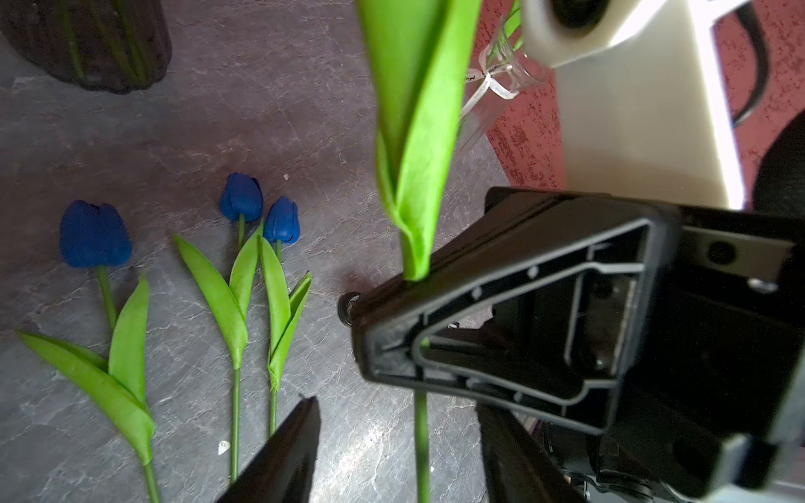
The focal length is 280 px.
Q: What translation of the gripper, in its own frame, lands the fingertips on the blue tulip located at (93, 239)?
[A] left: 20.6 centimeters; up: 0.8 centimeters; forward: 11.1 centimeters
[B] right: 20.6 centimeters; up: 0.8 centimeters; forward: 11.1 centimeters
A: A
